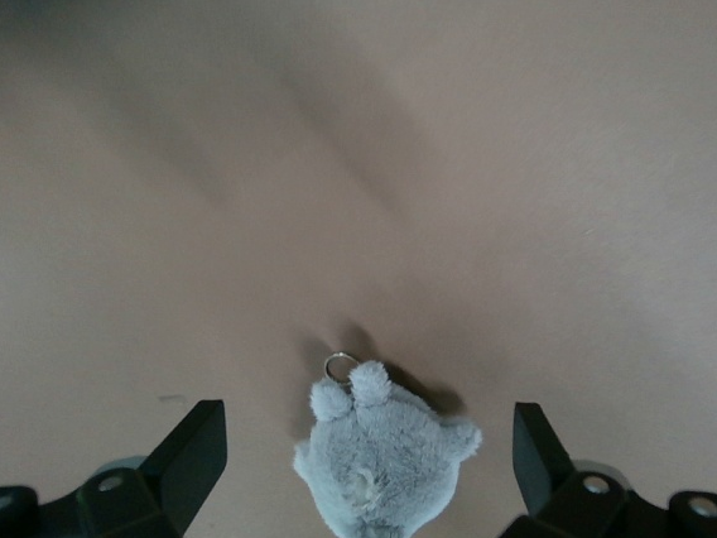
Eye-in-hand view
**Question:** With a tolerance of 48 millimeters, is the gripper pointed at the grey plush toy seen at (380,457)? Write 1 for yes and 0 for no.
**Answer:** 0

